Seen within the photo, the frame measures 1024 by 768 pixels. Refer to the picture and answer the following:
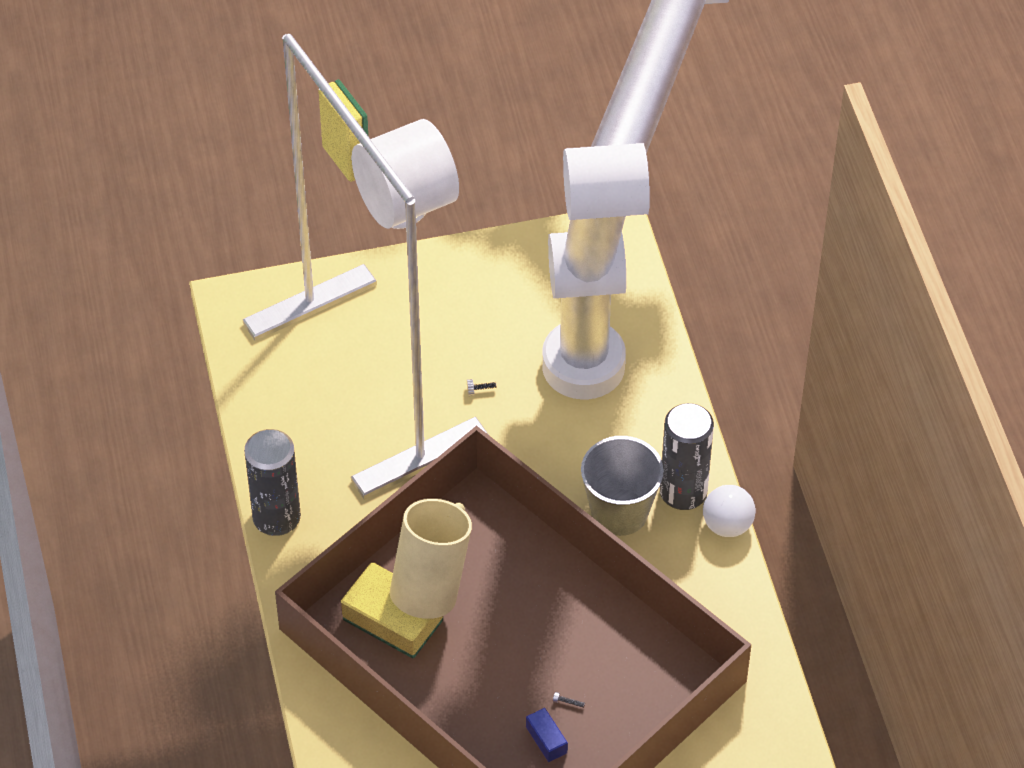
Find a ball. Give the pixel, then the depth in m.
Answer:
(729,511), 3.198 m

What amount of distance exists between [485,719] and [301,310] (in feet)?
1.89

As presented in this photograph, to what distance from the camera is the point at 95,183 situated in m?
4.38

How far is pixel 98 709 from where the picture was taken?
12.627 ft

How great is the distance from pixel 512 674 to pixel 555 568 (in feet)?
0.46

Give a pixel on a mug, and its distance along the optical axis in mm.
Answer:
[430, 558], 3064 mm

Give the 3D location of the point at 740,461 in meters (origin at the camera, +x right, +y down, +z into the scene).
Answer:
(0.314, 0.107, 4.085)

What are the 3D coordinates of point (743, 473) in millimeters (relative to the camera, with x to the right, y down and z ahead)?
(317, 123, 4073)

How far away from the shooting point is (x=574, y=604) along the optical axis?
318.4 cm

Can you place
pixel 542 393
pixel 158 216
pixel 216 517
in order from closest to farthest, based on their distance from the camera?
pixel 542 393, pixel 216 517, pixel 158 216

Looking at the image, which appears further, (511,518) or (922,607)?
(922,607)

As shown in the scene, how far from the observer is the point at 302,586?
313.9 centimetres

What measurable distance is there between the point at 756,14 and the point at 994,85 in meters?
0.38

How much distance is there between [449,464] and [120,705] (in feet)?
2.72

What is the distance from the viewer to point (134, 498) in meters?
4.05

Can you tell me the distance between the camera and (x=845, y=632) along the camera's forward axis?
3920 mm

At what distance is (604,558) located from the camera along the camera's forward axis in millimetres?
3192

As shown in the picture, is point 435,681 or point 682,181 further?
point 682,181

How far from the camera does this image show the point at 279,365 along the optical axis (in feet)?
11.09
